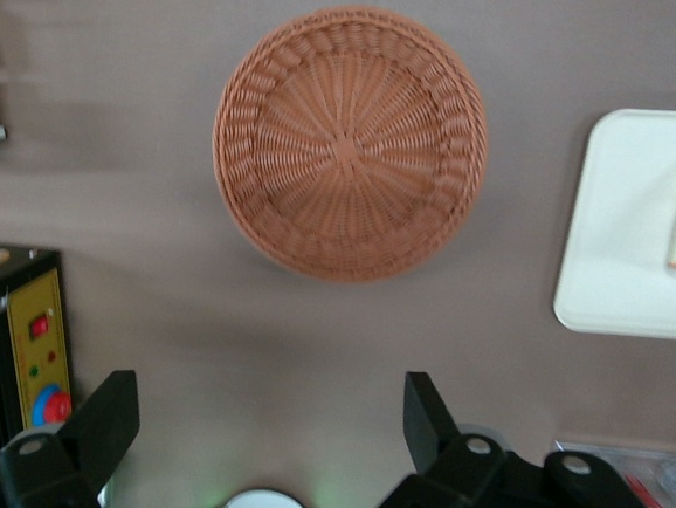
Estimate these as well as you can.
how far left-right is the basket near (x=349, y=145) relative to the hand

Right 6.1 cm.

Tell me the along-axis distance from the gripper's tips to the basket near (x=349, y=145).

38.1 cm.

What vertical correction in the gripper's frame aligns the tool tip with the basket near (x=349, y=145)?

Up 9.2 cm.

